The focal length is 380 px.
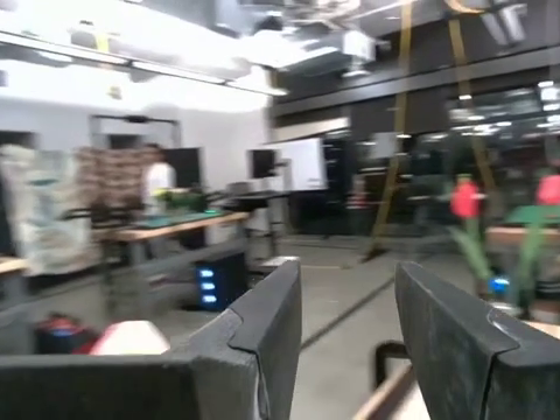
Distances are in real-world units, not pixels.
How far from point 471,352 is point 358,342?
278.5cm

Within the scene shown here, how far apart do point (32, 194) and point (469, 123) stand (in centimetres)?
487.7

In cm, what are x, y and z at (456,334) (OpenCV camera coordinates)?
(3.3, 2.3, 6.6)

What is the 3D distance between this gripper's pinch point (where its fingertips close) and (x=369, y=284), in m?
3.995

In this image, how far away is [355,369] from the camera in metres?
2.287

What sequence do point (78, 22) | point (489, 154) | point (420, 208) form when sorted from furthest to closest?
point (420, 208), point (489, 154), point (78, 22)

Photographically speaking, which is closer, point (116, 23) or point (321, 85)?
point (116, 23)

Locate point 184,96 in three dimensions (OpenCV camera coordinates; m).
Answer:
(-1.231, -1.490, 5.090)

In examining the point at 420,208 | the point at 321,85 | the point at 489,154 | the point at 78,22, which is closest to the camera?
the point at 78,22

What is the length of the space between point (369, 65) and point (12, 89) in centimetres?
406.7

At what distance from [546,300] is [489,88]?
3040mm

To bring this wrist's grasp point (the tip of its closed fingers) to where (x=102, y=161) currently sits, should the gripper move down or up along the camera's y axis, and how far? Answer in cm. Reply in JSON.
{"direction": "up", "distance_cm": 48.7}

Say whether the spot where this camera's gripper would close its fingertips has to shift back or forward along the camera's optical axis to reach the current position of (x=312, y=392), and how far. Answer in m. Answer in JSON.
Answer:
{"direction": "forward", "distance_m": 1.999}

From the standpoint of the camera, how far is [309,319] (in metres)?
3.181

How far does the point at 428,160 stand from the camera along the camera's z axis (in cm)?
474.3

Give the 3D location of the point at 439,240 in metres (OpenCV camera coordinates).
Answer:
(2.158, 0.420, 4.926)

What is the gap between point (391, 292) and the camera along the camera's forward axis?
3575mm

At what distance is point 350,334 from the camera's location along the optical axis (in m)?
2.782

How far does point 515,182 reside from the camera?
404.7cm

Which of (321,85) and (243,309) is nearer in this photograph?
(243,309)

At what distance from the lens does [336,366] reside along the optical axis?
234.7cm

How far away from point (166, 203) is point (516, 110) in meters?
3.983

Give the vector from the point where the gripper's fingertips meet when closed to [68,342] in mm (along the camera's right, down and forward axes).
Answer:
(-1261, 763, 2215)

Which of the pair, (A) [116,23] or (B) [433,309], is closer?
(B) [433,309]

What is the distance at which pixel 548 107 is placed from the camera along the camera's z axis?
3.911 m

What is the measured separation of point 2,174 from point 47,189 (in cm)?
37.1

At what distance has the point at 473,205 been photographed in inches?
20.07
